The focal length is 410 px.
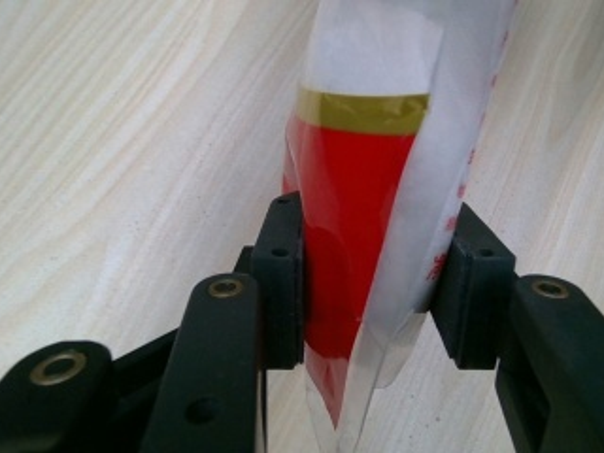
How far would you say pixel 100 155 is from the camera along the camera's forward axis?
21.0 centimetres

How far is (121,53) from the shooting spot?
0.745 feet

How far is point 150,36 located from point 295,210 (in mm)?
181

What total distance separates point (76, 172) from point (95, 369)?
0.566 ft

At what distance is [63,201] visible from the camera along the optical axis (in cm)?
20.4

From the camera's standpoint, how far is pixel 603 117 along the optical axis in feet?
0.72

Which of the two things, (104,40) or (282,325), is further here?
(104,40)

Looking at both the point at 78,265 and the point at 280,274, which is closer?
the point at 280,274

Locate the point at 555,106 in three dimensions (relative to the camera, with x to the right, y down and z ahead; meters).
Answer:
(0.146, -0.069, 0.223)

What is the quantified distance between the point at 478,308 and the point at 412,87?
4.5cm

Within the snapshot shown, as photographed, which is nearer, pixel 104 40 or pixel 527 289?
pixel 527 289

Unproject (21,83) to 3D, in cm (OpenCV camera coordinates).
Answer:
(-14.2, -7.3, 22.1)

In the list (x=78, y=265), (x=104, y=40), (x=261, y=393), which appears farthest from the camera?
(x=104, y=40)

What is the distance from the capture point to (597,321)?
6.3cm

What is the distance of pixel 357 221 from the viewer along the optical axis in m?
0.08

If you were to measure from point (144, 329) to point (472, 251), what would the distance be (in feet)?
0.51

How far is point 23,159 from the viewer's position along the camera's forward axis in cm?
21.0

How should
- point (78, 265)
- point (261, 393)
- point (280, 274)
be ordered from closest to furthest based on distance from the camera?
point (261, 393) < point (280, 274) < point (78, 265)

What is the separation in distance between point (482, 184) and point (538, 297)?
0.499 feet

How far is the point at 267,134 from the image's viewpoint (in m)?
0.21

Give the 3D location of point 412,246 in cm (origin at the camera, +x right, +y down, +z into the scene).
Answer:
(2.2, 0.4, 7.8)

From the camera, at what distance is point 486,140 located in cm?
21.6

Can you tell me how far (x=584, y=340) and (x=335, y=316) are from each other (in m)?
0.05
